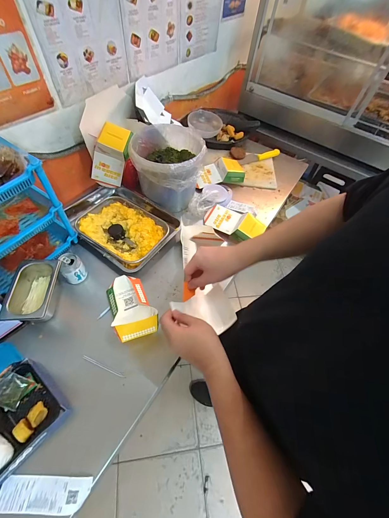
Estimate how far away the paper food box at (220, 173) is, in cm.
102.5
